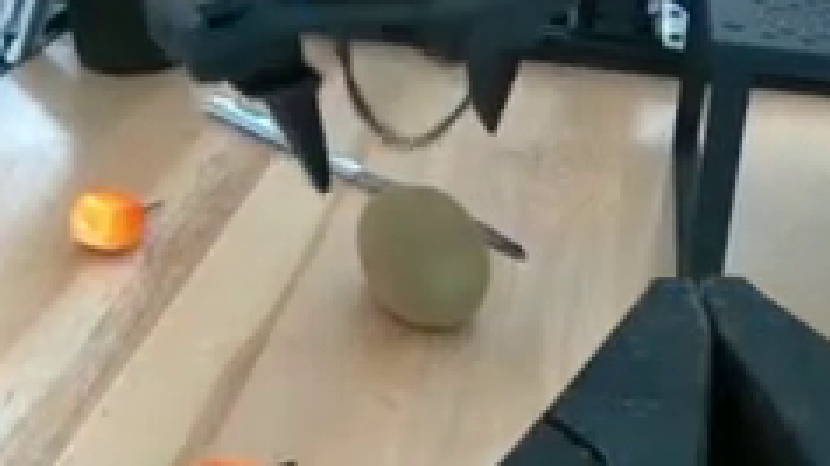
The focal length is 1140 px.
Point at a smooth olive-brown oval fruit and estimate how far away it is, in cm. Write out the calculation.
Pixel: (425, 264)
Opposite edges: (423, 187), (423, 327)
Size in the image = 327 - 187 = 140 px
Physical size ≈ 5.9 cm
Distance from the camera = focal length · physical size / size in the image = 1140 · 5.9 / 140 = 48.0 cm
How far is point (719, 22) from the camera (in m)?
0.462
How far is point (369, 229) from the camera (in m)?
0.480
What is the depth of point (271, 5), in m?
0.390
